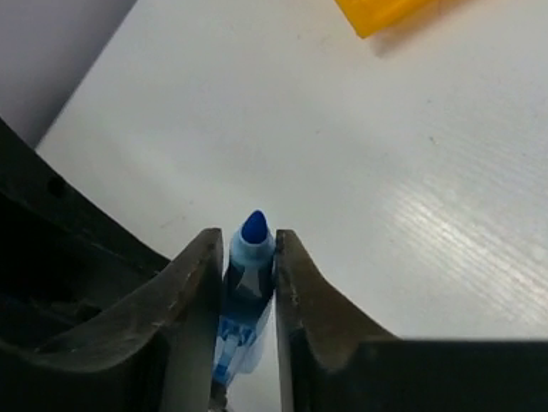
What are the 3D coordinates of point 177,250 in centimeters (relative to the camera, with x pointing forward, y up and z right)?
(48.8, -3.8, -8.4)

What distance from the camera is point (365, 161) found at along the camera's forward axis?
16.20 inches

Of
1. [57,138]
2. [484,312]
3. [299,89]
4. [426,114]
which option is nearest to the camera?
[484,312]

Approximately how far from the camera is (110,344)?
0.248 ft

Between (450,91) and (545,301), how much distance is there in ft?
0.51

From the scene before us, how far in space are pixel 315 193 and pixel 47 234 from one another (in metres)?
0.26

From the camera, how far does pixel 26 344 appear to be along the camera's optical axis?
0.538ft

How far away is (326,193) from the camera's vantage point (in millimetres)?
421

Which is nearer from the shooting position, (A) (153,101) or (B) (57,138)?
(A) (153,101)

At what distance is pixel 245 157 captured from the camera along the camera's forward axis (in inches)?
18.80

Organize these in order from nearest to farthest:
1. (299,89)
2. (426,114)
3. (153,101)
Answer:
(426,114) < (299,89) < (153,101)

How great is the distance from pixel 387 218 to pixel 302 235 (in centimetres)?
6.8

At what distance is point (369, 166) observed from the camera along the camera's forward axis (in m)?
0.41

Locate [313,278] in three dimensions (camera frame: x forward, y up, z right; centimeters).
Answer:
(10.8, -1.4, 0.8)

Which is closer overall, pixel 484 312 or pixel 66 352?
pixel 66 352

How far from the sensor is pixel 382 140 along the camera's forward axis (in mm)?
410

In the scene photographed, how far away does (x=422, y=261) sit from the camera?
1.196 ft

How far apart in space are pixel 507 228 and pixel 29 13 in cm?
55.8

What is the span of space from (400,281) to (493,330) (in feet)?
0.21

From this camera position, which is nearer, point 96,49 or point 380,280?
point 380,280

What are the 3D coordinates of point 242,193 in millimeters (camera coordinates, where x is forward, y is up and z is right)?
(467, 11, -26)

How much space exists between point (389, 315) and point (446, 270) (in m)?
0.05

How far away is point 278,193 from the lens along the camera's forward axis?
1.465 feet
